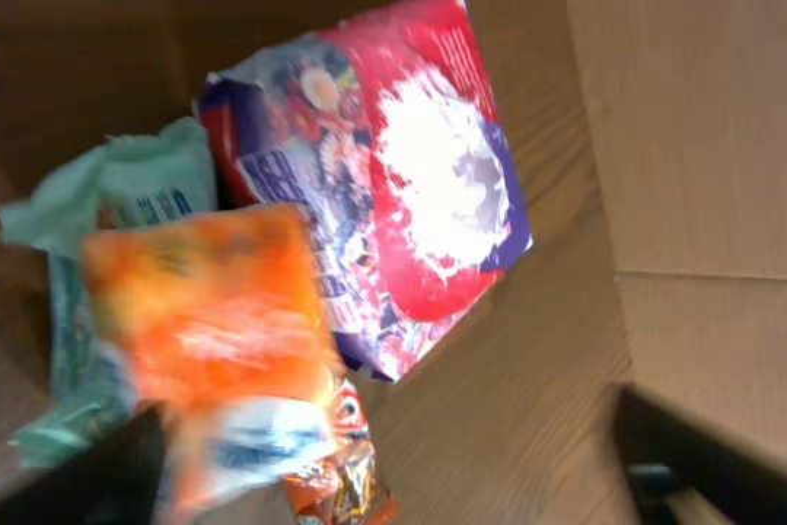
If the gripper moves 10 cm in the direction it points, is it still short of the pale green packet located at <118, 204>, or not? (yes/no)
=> no
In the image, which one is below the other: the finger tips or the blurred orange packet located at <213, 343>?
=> In the image, the finger tips are below the blurred orange packet located at <213, 343>.
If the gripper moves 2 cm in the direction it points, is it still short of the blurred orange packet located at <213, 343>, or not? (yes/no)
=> yes
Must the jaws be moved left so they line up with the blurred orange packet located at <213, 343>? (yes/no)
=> yes
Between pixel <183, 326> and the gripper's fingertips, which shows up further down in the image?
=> The gripper's fingertips are further down in the image.
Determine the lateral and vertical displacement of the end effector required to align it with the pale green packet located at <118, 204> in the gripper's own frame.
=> Go 0.074 m left and 0.030 m up.
